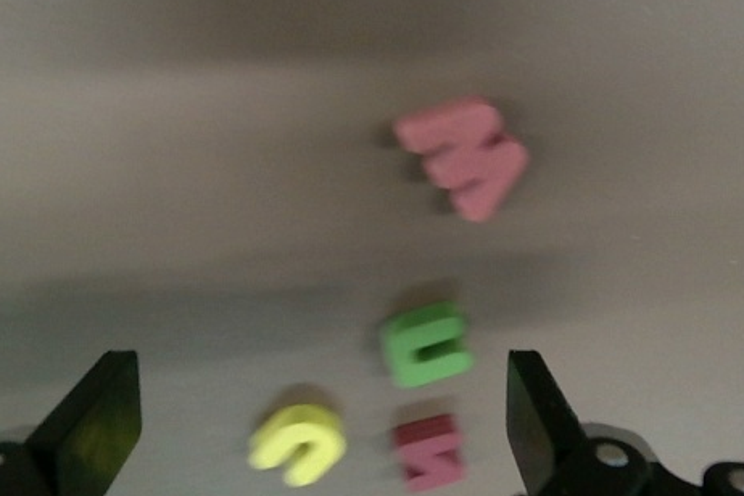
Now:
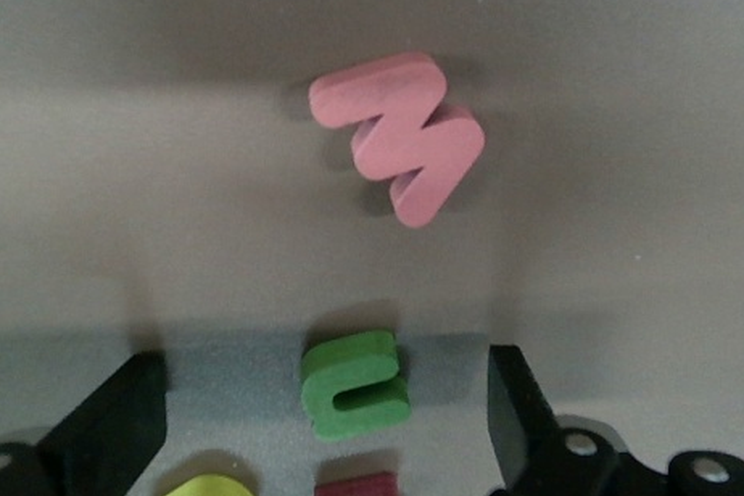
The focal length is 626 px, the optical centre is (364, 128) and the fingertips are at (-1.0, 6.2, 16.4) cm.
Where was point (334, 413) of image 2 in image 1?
[408, 363]
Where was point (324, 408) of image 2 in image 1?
[402, 360]
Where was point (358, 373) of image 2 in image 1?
[428, 336]
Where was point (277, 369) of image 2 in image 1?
[363, 327]
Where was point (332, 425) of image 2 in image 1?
[409, 373]
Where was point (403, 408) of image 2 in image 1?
[463, 359]
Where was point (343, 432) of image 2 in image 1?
[417, 378]
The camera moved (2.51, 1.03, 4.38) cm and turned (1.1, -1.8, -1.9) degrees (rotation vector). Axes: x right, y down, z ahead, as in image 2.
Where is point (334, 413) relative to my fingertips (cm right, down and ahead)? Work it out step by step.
Same point in image 1: (408, 363)
Lens distortion: small
With the camera's turn undone = (408, 363) rotated by (-1.1, 1.8, 1.9) degrees = (420, 379)
Parallax in x = 420 - 334 = 86 px
Pixels from centre = 420 - 364 = 56 px
Depth = (focal length · move right - pixels from centre · move ahead) / parallax = (626 · 2.51 - 56 · 4.38) / 86 = (1571.26 - 245.28) / 86 = 1325.98 / 86 = 15.4 cm
Right of the camera = (x - centre x) · depth / focal length = (334 - 364) · 15.4 / 626 = -0.7 cm
Down from the camera = (y - centre y) · depth / focal length = (413 - 128) · 15.4 / 626 = 7.0 cm
Offset = (right, down, depth) - fingertips = (-0.7, 7.0, 15.4) - (-1.0, 6.2, 16.4) = (0.3, 0.8, -1.0) cm
Would the fingertips close on that exact spot? yes
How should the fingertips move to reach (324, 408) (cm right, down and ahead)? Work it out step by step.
Same point in image 1: (402, 360)
Lens distortion: small
With the camera's turn undone = (402, 360) rotated by (-1.1, 1.8, 1.9) degrees = (414, 376)
Parallax in x = 414 - 324 = 90 px
Pixels from centre = 414 - 364 = 50 px
Depth = (focal length · move right - pixels from centre · move ahead) / parallax = (626 · 2.51 - 50 · 4.38) / 90 = (1571.26 - 219) / 90 = 1352.26 / 90 = 15.0 cm
Right of the camera = (x - centre x) · depth / focal length = (324 - 364) · 15.0 / 626 = -1.0 cm
Down from the camera = (y - centre y) · depth / focal length = (408 - 128) · 15.0 / 626 = 6.7 cm
Offset = (right, down, depth) - fingertips = (-1.0, 6.7, 15.0) - (-1.0, 6.2, 16.4) = (0.0, 0.5, -1.4) cm
Would the fingertips close on that exact spot? yes
